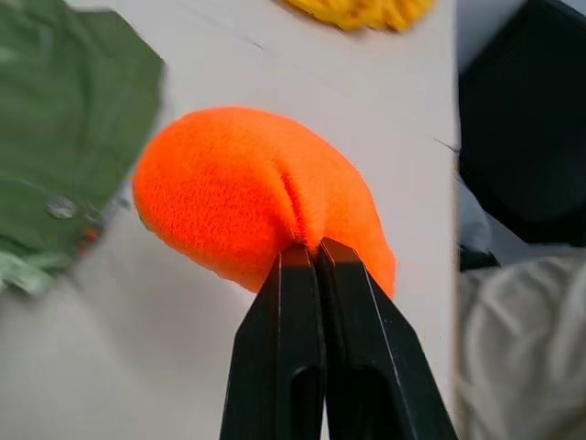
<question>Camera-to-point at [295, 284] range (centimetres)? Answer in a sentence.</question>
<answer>The distance from the camera to the point at [295, 284] is 7.3 cm.</answer>
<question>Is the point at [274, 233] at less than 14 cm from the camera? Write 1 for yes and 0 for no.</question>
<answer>1</answer>
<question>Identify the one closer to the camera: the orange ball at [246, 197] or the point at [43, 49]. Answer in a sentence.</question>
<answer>Comparing the orange ball at [246, 197] with the point at [43, 49], the nearer to the camera is the orange ball at [246, 197].</answer>
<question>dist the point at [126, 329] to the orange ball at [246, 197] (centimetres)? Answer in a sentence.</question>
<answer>The segment joining the point at [126, 329] and the orange ball at [246, 197] has a length of 11.3 cm.</answer>
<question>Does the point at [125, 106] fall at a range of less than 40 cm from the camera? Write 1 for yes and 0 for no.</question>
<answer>1</answer>
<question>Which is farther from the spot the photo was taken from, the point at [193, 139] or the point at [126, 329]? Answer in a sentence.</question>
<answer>Ranking the point at [193, 139] and the point at [126, 329] by depth, the farther comes out as the point at [126, 329].</answer>
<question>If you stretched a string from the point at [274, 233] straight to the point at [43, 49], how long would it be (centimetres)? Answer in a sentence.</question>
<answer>The estimated distance from the point at [43, 49] to the point at [274, 233] is 22.9 cm.</answer>
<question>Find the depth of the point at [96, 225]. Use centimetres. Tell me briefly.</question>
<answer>The scene depth at the point at [96, 225] is 18.8 cm.</answer>
